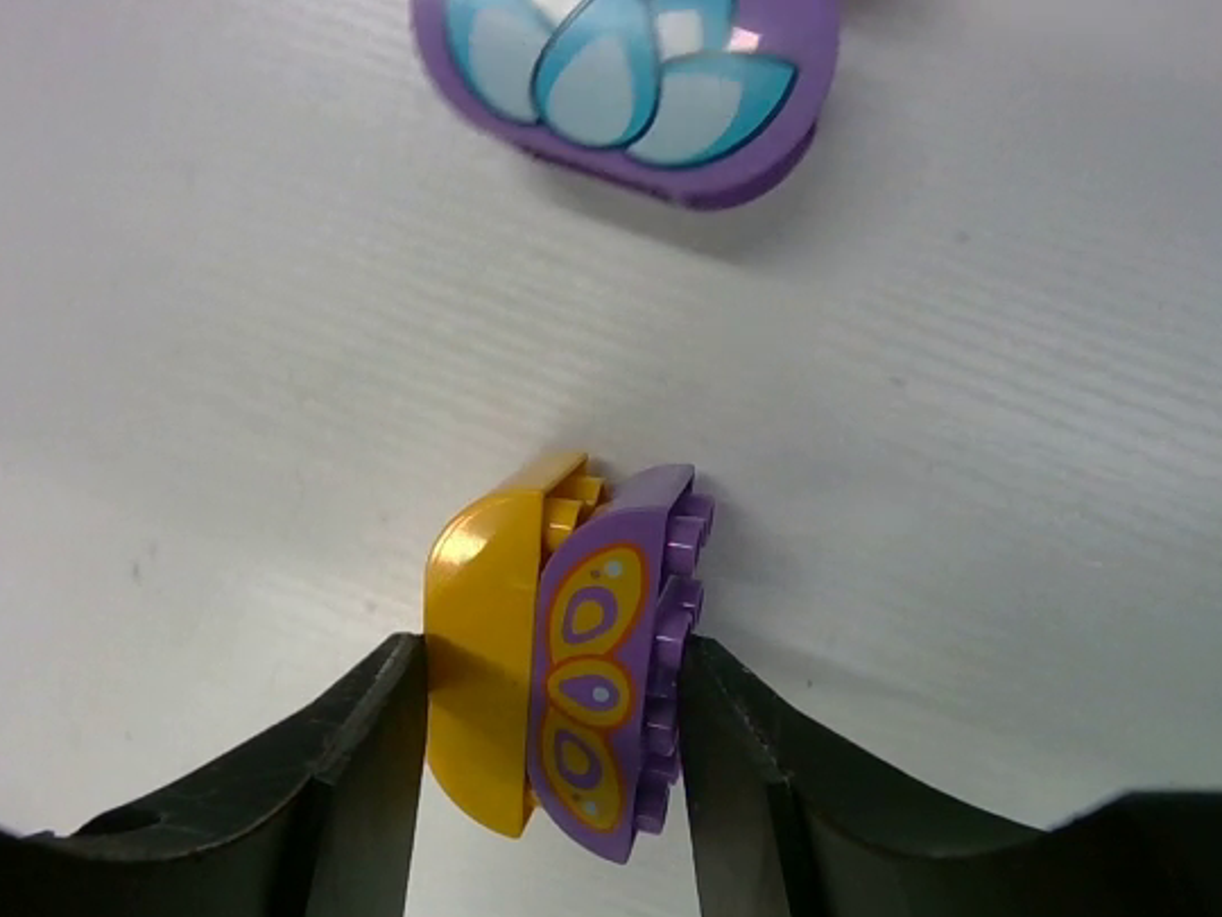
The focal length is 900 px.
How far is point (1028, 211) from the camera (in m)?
0.146
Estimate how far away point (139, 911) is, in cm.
4.9
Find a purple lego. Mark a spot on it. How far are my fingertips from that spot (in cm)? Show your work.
Where the fingertips would meet: at (551, 656), depth ≈ 14.9 cm
Purple lego: at (682, 98), depth ≈ 12.5 cm
Ahead = object depth − fingertip depth = 12.5 − 14.9 = -2.4 cm
Right of the fingertips ≈ 1.8 cm
Down from the fingertips ≈ -8.2 cm
Distance = √(ahead² + right² + down²) = √((-2.4)² + 1.8² + (-8.2)²) = 8.7 cm
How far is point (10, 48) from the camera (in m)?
0.179
